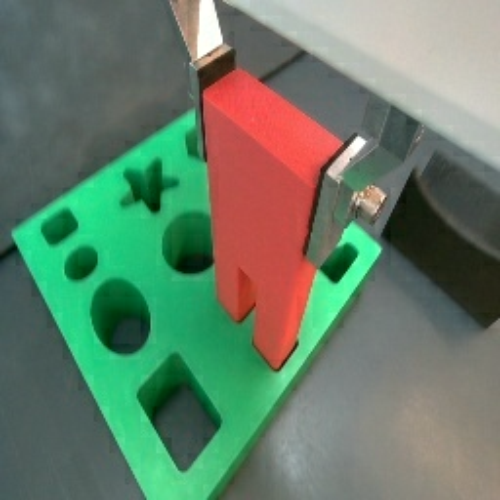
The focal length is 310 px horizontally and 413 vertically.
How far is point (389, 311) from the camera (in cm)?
29.4
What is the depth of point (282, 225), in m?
0.133
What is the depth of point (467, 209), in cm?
34.0
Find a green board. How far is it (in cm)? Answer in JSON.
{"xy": [131, 243], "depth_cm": 25.9}
